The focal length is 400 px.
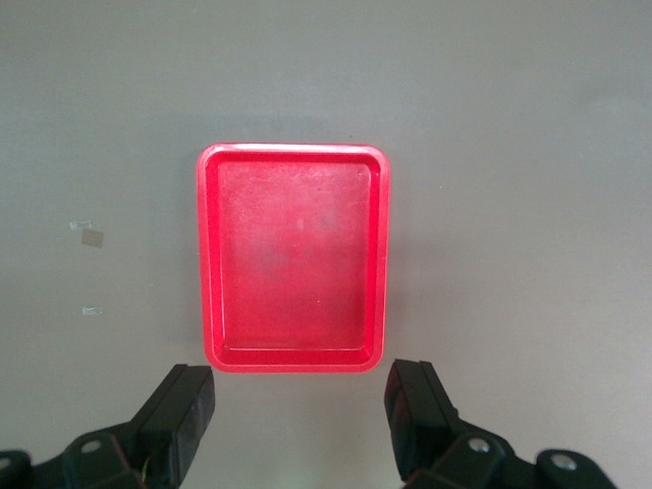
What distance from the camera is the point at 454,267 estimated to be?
1.951ft

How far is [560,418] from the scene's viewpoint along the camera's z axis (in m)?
0.645

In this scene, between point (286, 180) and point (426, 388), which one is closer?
point (426, 388)

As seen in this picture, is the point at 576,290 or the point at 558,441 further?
the point at 558,441

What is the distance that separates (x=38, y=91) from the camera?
0.536 meters

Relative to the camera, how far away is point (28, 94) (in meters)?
0.536

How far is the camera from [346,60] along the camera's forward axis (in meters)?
0.539

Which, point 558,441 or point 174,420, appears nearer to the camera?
point 174,420

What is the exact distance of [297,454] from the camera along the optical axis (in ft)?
2.113

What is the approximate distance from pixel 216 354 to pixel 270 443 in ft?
0.612

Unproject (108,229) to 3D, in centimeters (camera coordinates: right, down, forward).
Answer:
(-32.1, -2.4, 57.2)

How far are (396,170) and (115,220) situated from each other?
1.358ft

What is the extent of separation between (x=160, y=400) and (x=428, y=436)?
0.127 meters

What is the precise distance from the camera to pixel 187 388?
198 mm

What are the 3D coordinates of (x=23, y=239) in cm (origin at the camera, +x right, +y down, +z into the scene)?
(-44.5, -0.9, 57.1)

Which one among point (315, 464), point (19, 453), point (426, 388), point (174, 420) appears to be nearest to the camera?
point (19, 453)

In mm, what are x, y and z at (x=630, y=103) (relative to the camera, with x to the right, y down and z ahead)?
(431, -204, 558)

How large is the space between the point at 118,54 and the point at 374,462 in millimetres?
727

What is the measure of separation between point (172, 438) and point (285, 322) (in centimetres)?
43.8

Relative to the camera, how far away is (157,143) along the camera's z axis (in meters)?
0.552

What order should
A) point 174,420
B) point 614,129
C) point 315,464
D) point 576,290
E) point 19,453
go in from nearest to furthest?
point 19,453, point 174,420, point 614,129, point 576,290, point 315,464

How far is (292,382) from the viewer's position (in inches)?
24.46

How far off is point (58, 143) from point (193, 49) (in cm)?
23.1
